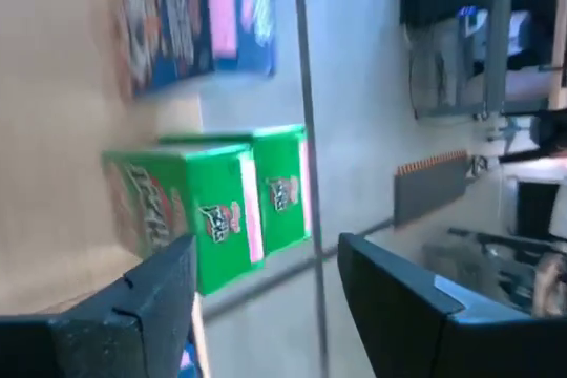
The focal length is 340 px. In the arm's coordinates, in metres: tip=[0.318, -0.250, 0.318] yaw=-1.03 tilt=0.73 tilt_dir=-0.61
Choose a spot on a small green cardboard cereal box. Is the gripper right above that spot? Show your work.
Small green cardboard cereal box: pixel (206, 211)
Going straight down, the gripper lands at: (101, 197)
Gap right in the picture ≈ 0.011 m
Gap up in the picture ≈ 0.003 m
Picture right, in the arm's axes = (cos(yaw), sin(yaw)) = (cos(-1.03), sin(-1.03)) = (0.515, -0.857)
Picture up, in the arm's axes = (-sin(yaw), cos(yaw)) = (0.857, 0.515)
Move = gap right × picture right + gap up × picture up = 0.011 × (0.515, -0.857) + 0.003 × (0.857, 0.515) = (0.008, -0.008) m
Target = tip + move = (0.318, -0.250) + (0.008, -0.008) = (0.326, -0.258) m
Length of the move = √(0.008² + (-0.008)²) = 0.011 m
Lined up (within 0.02 m)? 0.011 < 0.02, so yes
